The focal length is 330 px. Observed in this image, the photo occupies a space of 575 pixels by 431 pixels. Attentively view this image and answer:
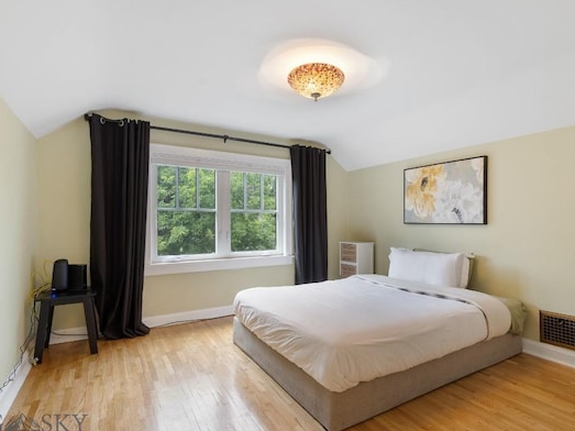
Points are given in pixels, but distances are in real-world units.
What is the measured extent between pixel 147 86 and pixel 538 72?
3.07 m

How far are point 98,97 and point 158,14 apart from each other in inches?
60.1

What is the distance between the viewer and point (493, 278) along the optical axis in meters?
3.09

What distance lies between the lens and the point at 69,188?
131 inches

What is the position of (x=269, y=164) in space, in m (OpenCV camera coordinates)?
(-0.22, -0.68, 4.36)

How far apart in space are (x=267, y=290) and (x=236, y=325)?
1.41 feet

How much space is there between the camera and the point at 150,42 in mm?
2078

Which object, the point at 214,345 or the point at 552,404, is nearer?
the point at 552,404

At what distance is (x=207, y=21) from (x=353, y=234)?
11.9 ft

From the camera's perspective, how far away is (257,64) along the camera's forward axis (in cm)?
239

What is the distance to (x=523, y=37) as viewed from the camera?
6.33 feet

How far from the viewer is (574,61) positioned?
2.15 meters

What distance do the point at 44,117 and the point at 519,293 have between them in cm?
441

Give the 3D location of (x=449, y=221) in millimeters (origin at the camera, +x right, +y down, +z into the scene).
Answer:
(1765, 68, 3446)

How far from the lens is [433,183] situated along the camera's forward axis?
359 centimetres

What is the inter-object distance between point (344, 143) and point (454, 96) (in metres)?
1.76

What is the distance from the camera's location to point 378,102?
3101 mm

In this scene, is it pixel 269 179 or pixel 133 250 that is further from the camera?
pixel 269 179

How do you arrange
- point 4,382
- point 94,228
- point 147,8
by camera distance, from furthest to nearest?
point 94,228
point 4,382
point 147,8

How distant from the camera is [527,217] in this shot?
9.27ft

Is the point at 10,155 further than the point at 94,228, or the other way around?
the point at 94,228

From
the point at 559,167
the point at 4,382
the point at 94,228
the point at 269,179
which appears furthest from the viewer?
the point at 269,179

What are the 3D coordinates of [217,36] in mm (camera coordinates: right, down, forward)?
(-428, -1099, 2042)
